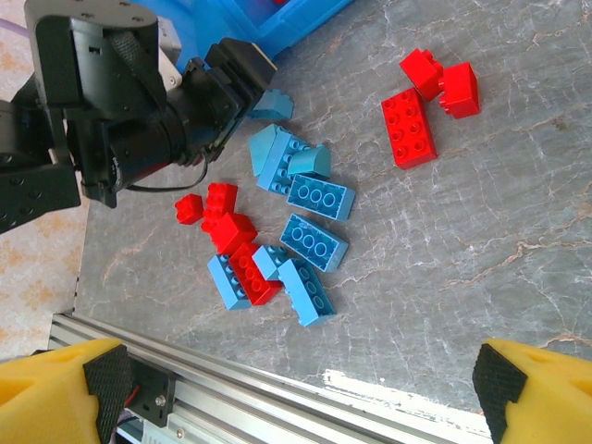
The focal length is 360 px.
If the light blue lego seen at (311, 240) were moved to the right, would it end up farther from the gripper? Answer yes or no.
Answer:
Yes.
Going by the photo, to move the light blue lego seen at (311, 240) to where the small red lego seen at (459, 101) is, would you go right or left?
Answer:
Right.
